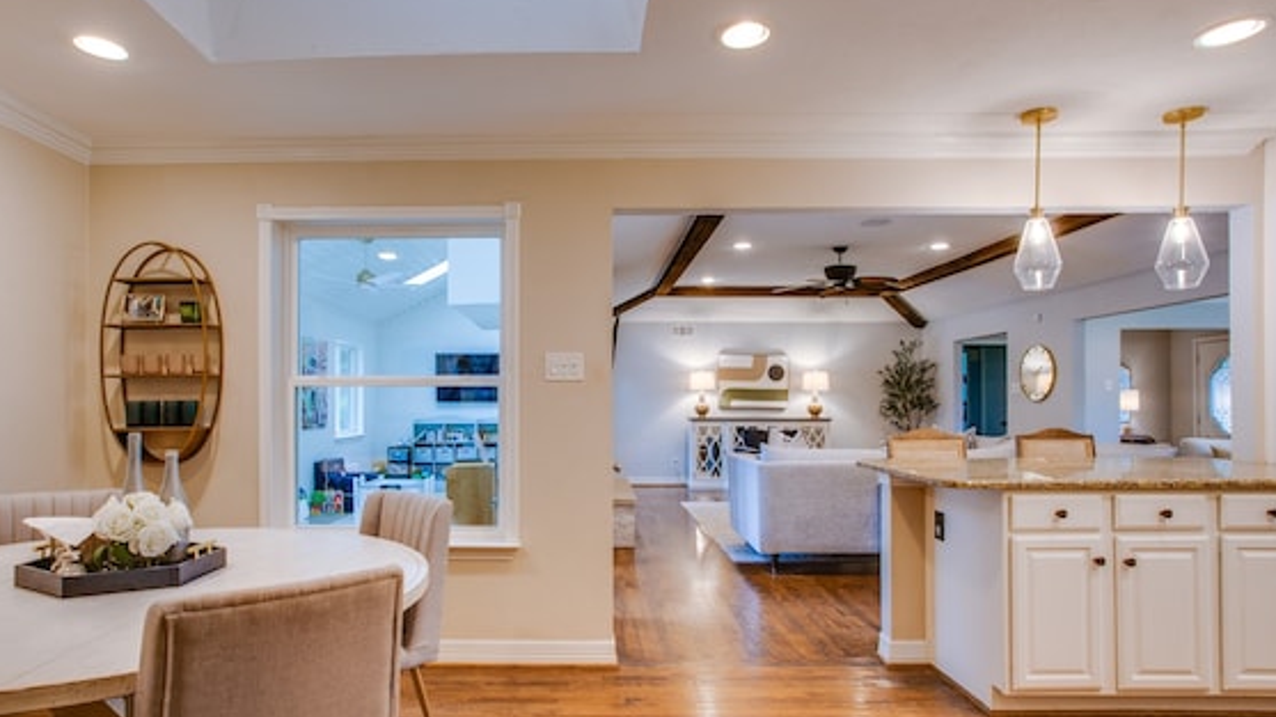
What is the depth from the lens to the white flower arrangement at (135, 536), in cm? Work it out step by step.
Opposite edges: (79, 546), (190, 531)
Real size parallel to the image plane ≈ 24.9 cm
Size in pixels = √((190 − 79)² + (546 − 531)²) = 112 px
Focal length ≈ 690 px
Distance = focal length × real size ÷ size in pixels = 690 × 24.9 ÷ 112 = 153.4 cm
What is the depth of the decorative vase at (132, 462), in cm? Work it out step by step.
Opposite edges: (134, 431), (134, 493)
Real size parallel to the image plane ≈ 16.0 cm
Size in pixels = 493 − 431 = 62 px
Distance = focal length × real size ÷ size in pixels = 690 × 16.0 ÷ 62 = 178.1 cm
